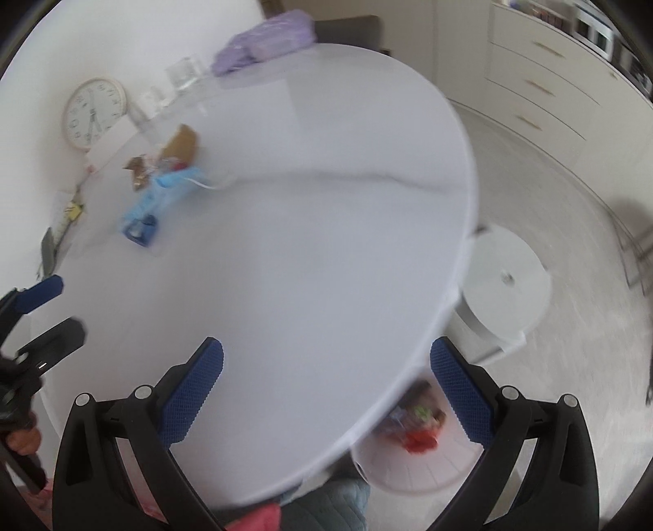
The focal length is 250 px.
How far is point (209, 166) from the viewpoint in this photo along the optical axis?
0.335 m

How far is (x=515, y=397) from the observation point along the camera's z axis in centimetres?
5.7

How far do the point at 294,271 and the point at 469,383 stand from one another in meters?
0.183

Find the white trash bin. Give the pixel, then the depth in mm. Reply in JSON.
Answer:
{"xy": [412, 474], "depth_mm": 356}

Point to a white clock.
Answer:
(94, 113)

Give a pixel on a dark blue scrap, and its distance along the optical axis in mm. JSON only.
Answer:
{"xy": [141, 230], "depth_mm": 275}

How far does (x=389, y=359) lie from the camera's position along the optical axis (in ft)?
0.606

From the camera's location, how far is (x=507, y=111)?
1139mm

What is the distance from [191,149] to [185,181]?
0.094m

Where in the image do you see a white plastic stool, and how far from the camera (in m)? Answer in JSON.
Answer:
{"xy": [505, 290], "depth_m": 0.482}

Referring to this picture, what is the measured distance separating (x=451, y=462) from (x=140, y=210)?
0.683 meters

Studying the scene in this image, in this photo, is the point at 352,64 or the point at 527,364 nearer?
the point at 352,64

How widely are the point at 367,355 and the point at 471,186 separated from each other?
0.694 ft

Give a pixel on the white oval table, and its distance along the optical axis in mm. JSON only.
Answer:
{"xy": [306, 245], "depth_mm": 241}

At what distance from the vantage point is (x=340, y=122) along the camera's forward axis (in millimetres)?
320

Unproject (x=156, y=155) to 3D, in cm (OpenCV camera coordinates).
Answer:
(-29.7, -20.1, 33.8)

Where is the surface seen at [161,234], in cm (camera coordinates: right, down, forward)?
(-22.8, -4.8, 29.4)

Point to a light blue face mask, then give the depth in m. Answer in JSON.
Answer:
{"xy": [162, 187], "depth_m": 0.289}

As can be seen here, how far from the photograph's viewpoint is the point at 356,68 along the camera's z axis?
40.8cm

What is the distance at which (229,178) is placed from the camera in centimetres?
30.9

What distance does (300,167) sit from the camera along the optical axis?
0.289 meters

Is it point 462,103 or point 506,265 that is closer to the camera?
point 506,265

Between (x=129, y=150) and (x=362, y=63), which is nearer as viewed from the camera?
(x=362, y=63)
